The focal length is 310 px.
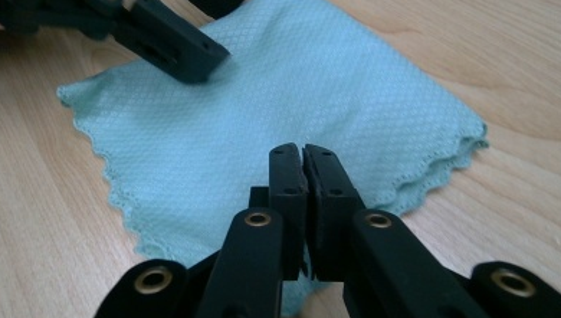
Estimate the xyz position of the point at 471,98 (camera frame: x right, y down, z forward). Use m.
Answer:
(0.082, -0.026, 0.136)

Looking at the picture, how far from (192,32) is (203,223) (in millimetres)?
75

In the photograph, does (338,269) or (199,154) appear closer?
(338,269)

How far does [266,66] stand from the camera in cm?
14.2

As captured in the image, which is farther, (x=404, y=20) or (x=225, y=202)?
(x=404, y=20)

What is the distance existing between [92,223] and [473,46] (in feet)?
0.609

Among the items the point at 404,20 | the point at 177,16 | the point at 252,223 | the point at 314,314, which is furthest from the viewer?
the point at 404,20

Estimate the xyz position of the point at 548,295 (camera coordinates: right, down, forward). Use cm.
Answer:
(4.2, 2.1, 4.9)

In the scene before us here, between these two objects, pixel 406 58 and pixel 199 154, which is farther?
pixel 406 58

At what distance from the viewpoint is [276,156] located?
0.091m

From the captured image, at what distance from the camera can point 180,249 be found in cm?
9.7

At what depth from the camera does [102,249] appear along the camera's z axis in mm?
110

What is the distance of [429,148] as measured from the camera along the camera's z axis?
0.118 metres

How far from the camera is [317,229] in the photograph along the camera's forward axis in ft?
0.240

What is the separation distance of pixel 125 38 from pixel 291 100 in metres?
0.069

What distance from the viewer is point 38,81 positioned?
15.6 centimetres

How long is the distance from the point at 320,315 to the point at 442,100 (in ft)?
0.304

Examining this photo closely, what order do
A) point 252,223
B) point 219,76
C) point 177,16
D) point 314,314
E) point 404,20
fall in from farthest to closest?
point 404,20 → point 219,76 → point 177,16 → point 314,314 → point 252,223

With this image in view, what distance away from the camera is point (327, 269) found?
0.242 feet

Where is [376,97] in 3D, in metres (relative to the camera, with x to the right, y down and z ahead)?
(0.038, -0.024, 0.125)

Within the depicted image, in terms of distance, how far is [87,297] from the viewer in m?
0.102

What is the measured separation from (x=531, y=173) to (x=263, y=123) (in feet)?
0.337

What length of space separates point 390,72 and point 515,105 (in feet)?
0.183
